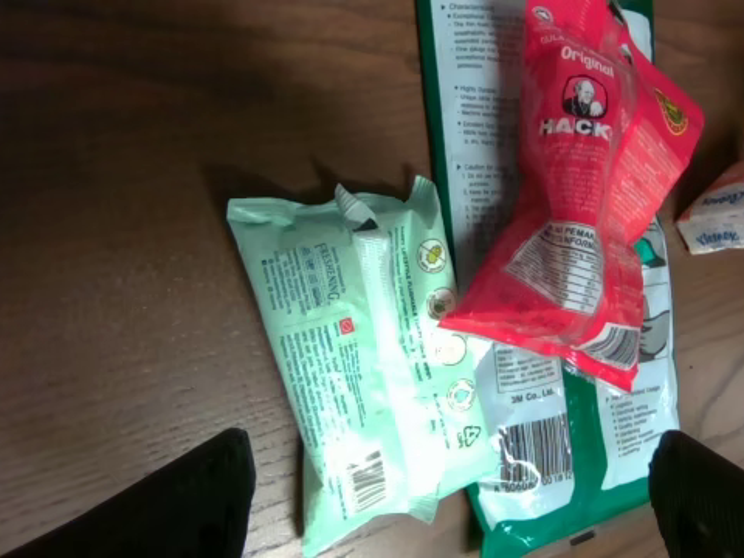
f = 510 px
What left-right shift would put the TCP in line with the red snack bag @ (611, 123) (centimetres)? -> right by 6.1 centimetres
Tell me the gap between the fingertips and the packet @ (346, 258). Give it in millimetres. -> 96 millimetres
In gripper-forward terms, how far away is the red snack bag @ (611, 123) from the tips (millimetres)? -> 123 millimetres
